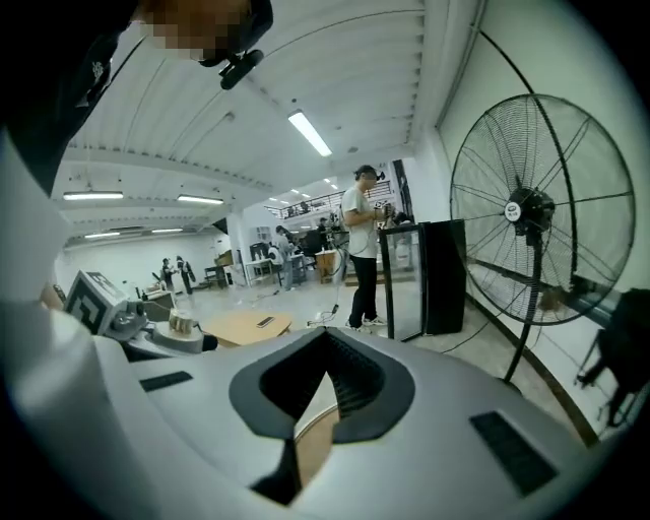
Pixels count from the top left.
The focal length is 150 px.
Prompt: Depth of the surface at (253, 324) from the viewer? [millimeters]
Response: 1261 mm

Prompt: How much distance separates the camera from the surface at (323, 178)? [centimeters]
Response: 389.5 cm

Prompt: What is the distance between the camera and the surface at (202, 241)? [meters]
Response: 4.806 m

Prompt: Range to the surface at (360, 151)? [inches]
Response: 126.0 in

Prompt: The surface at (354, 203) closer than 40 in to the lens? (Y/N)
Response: N

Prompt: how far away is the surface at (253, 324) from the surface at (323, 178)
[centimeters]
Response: 380.7 cm

